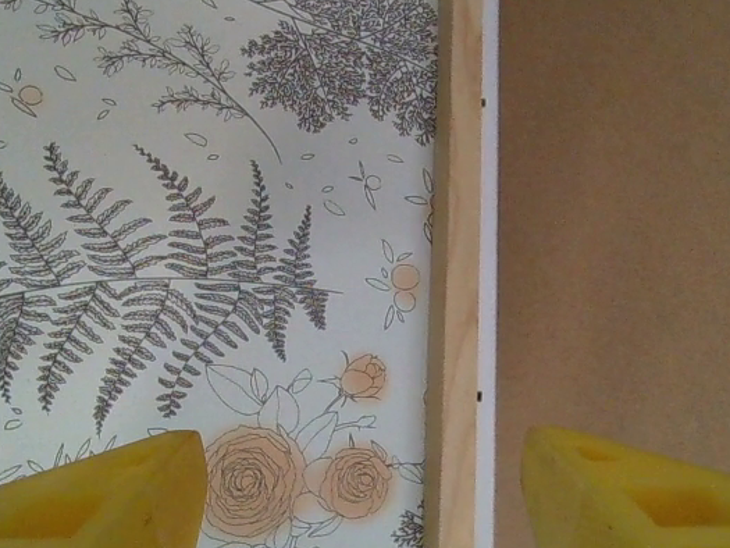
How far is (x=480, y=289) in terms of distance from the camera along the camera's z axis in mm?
228

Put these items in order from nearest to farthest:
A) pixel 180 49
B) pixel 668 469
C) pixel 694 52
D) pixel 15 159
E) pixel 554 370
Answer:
pixel 668 469
pixel 15 159
pixel 180 49
pixel 554 370
pixel 694 52

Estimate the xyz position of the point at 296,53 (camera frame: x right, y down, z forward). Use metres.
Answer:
(-0.029, -0.092, 0.223)

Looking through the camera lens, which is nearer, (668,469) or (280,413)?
(668,469)

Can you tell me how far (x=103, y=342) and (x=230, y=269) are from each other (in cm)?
5.1

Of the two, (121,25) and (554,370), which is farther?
(554,370)

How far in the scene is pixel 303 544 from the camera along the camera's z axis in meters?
0.200

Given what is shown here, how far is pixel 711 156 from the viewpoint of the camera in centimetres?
24.6

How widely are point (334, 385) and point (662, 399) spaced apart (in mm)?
141

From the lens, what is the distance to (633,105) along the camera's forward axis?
244 mm

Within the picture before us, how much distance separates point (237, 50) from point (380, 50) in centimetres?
6.3

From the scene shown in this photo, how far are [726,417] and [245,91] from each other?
24.6 cm

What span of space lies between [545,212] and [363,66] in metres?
0.101

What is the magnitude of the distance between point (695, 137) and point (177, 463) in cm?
26.0

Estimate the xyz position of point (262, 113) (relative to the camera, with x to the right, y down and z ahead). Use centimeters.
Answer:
(-4.2, -6.5, 21.5)

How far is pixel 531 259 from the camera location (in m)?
0.232

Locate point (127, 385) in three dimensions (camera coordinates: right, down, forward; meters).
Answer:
(-0.083, 0.039, 0.188)

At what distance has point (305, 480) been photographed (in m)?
0.204

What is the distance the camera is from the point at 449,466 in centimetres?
21.8

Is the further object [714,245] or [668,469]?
[714,245]

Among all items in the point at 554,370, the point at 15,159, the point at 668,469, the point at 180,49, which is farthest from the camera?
the point at 554,370

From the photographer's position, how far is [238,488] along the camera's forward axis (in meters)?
0.196

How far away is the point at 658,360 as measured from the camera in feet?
0.769
